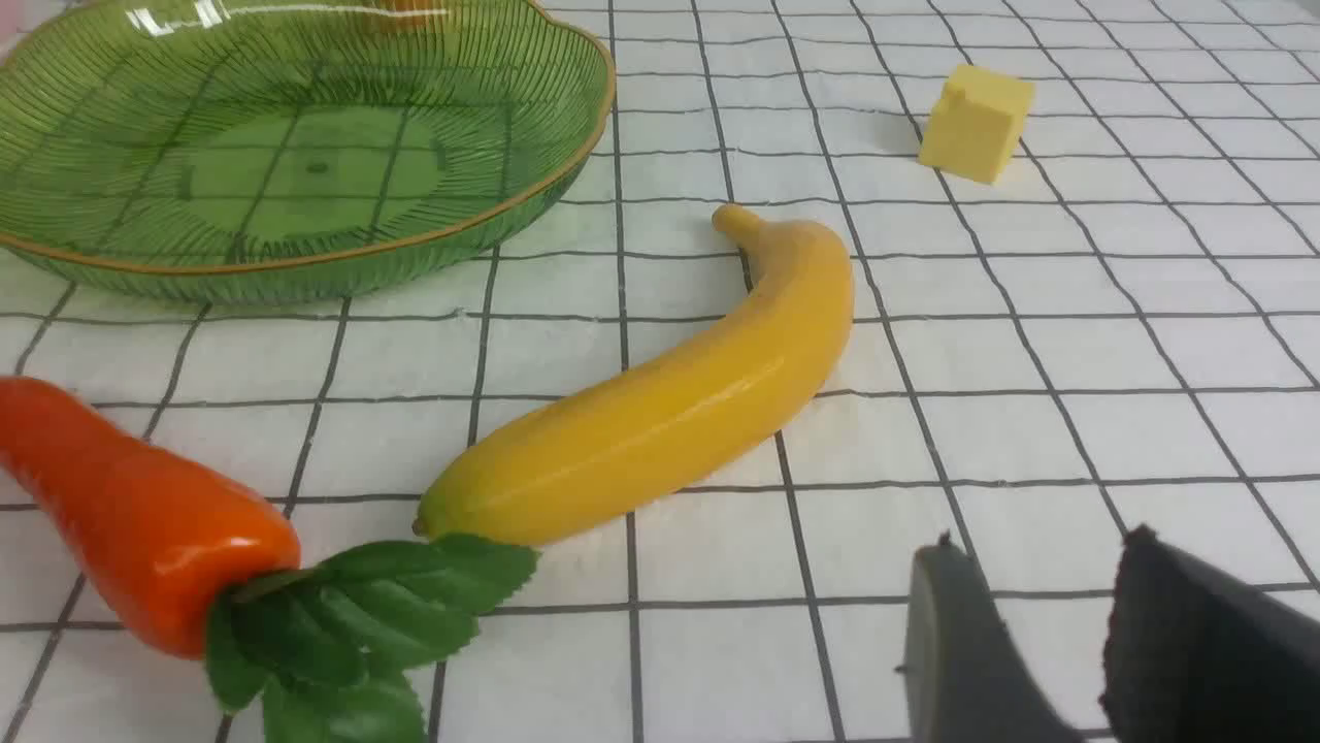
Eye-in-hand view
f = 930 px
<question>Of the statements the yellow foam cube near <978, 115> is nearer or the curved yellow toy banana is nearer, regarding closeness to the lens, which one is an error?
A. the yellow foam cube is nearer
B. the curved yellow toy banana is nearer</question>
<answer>A</answer>
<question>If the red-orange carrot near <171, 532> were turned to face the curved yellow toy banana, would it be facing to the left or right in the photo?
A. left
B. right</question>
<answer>B</answer>
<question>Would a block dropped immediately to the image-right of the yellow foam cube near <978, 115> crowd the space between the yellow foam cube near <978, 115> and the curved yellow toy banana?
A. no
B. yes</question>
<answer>A</answer>
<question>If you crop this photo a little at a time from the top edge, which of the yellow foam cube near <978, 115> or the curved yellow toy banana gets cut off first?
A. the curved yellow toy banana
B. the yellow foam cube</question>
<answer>B</answer>
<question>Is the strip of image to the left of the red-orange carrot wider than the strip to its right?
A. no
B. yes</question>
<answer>A</answer>
